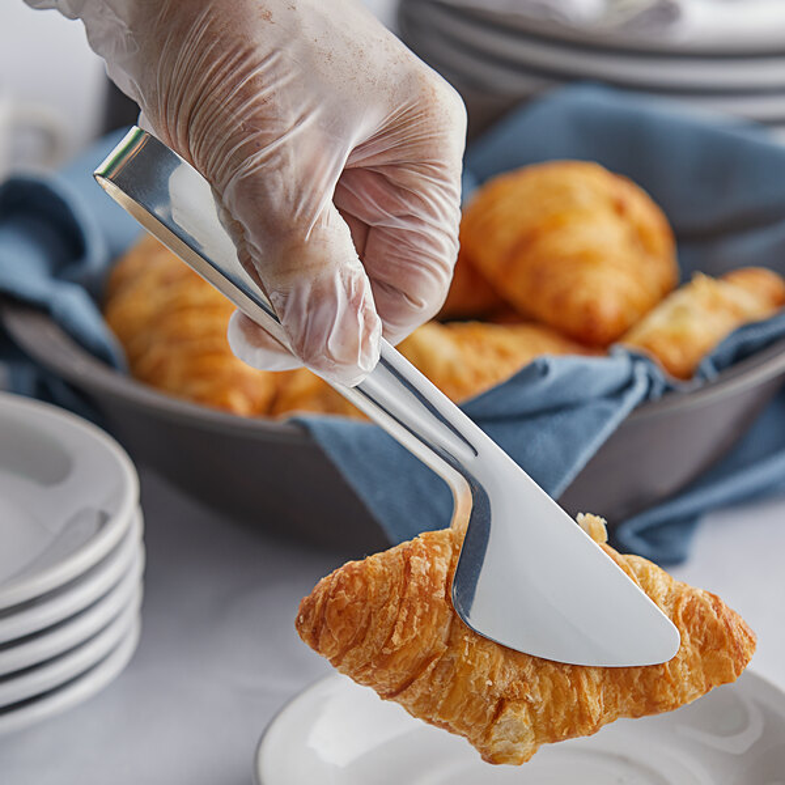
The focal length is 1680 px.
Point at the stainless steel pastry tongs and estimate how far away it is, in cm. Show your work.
Pixel: (488, 486)
Endpoints: (119, 144), (657, 662)
Apparent size = √((657 − 119)² + (662 − 144)²) = 747 px
Actual size ≈ 20.0 cm
Depth = focal length × actual size ÷ apparent size = 1680 × 20.0 ÷ 747 = 45.0 cm
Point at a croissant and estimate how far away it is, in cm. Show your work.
Pixel: (496, 678)
Endpoints: (296, 623), (735, 678)
Apparent size = √((735 − 296)² + (678 − 623)²) = 442 px
Actual size ≈ 11.9 cm
Depth = focal length × actual size ÷ apparent size = 1680 × 11.9 ÷ 442 = 45.2 cm
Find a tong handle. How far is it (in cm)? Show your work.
Pixel: (220, 266)
Endpoints: (110, 156), (467, 466)
Apparent size = √((467 − 110)² + (466 − 156)²) = 473 px
Actual size ≈ 12.7 cm
Depth = focal length × actual size ÷ apparent size = 1680 × 12.7 ÷ 473 = 45.1 cm
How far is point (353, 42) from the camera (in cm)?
45.7
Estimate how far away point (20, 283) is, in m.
0.67
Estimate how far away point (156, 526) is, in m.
0.66
